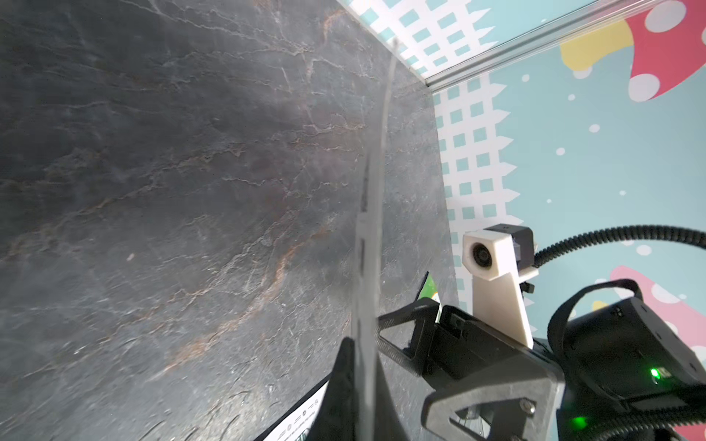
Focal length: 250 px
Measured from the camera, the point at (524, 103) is 575 mm away.
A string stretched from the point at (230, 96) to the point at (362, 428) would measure 217 mm.
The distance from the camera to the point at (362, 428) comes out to 63 mm.
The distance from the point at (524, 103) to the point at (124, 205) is 722 mm.
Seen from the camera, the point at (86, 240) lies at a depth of 125 mm.
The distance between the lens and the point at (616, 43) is 481 mm.
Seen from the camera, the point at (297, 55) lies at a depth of 261 mm.
